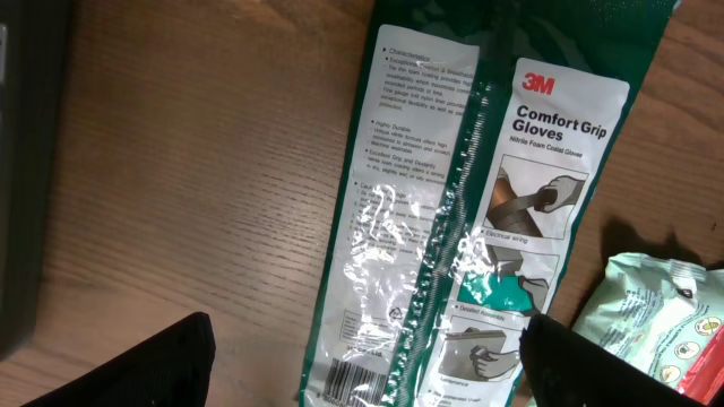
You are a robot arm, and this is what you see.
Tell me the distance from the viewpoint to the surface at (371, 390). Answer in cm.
The surface at (371, 390) sits about 22.7 cm away.

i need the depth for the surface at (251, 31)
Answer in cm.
The surface at (251, 31) sits about 19.1 cm away.

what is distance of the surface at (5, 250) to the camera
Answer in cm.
Close to 19.1 cm.

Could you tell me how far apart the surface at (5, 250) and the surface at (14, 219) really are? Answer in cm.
They're about 1.7 cm apart.

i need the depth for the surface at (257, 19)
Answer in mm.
That's 189 mm.

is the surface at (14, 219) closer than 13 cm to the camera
no

